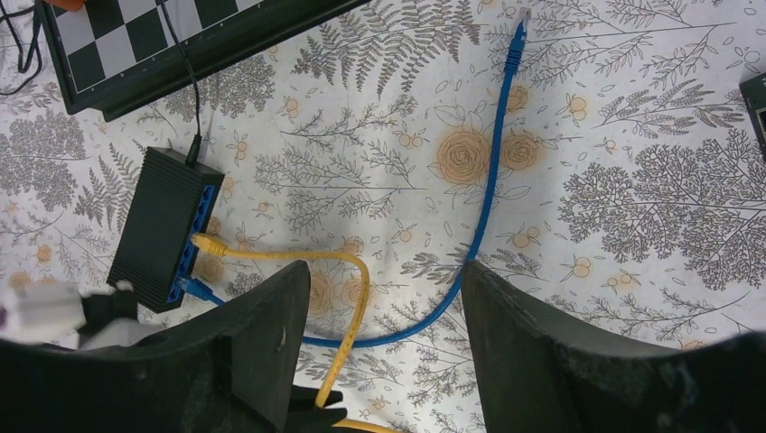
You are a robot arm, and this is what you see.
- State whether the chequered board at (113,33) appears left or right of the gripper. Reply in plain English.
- To grasp the chequered board at (113,33), the jaws have to slide left.
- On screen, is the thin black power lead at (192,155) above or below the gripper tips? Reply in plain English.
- The thin black power lead at (192,155) appears above the gripper tips in the image.
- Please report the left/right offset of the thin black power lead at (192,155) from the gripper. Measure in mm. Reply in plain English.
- The lateral move that lines the hand up with the thin black power lead at (192,155) is 171 millimeters to the left.
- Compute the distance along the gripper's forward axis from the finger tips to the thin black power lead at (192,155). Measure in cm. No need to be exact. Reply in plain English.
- The thin black power lead at (192,155) lies ahead of the gripper tips, along the gripper axis, by 18 centimeters.
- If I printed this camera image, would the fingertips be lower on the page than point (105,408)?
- No.
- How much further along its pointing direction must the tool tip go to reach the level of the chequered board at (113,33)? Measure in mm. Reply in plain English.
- The gripper's remaining advance to be level with the chequered board at (113,33) is 258 millimeters.
